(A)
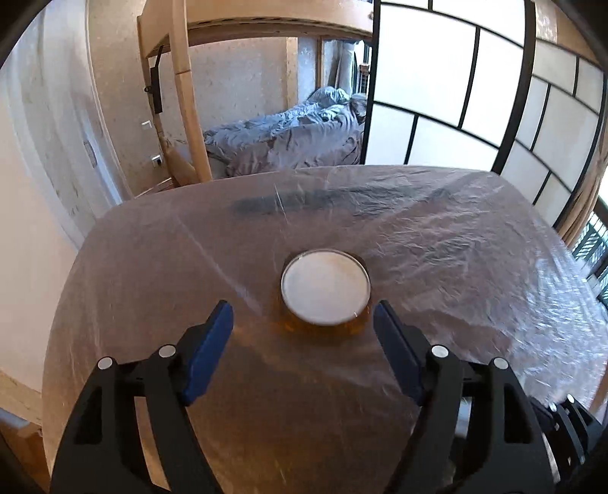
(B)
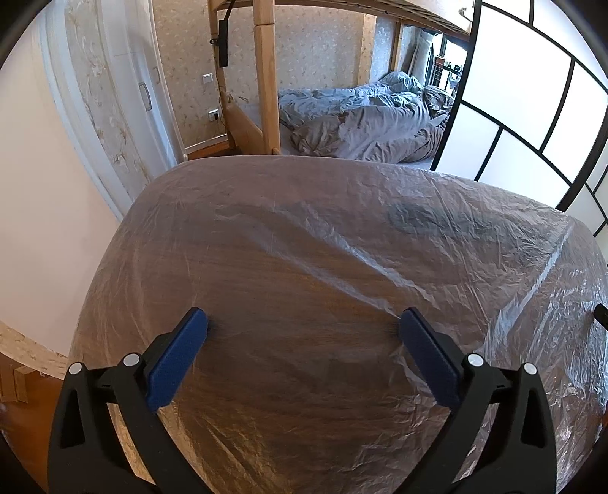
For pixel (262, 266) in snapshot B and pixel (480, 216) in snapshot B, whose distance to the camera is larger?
The farther one is pixel (480, 216) in snapshot B.
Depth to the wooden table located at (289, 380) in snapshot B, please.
Depth: 95 mm.
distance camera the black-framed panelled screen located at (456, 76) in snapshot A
598 mm, roughly.
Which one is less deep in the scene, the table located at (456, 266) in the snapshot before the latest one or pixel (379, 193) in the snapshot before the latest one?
The table located at (456, 266) in the snapshot before the latest one.
